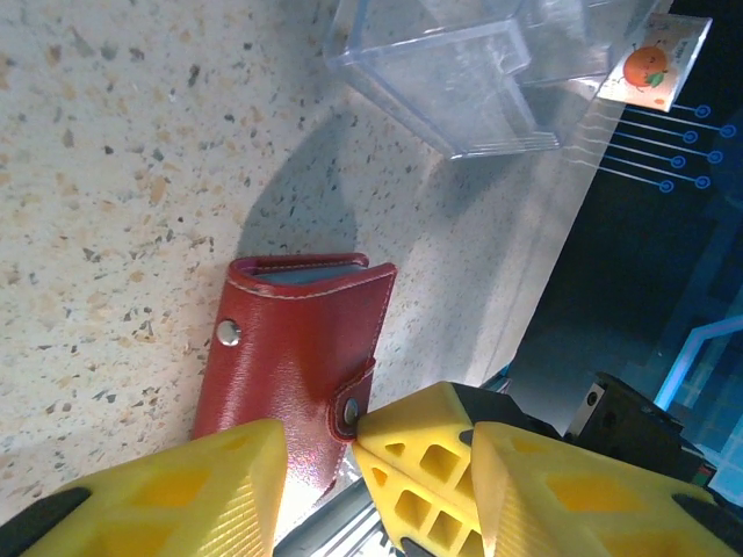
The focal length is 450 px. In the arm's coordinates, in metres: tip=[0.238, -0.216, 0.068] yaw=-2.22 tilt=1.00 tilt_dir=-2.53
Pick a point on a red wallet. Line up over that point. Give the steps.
Red wallet: pixel (293, 345)
Where the gripper would land: (218, 341)
Error right in the image ≈ 0.014 m
Error up in the image ≈ -0.007 m
Image right, in the arm's axes = (cos(yaw), sin(yaw)) = (cos(-2.22), sin(-2.22)) = (-0.605, -0.797)
Image up, in the arm's axes = (-sin(yaw), cos(yaw)) = (0.797, -0.605)
Move = error right × image right + error up × image up = 0.014 × (-0.605, -0.797) + (-0.007) × (0.797, -0.605) = (-0.014, -0.007) m
Goal = tip + move = (0.238, -0.216) + (-0.014, -0.007) = (0.224, -0.223) m
Distance to move = √((-0.014)² + (-0.007)²) = 0.016 m
Already lined up (within 0.02 m)? 0.016 < 0.02, so yes
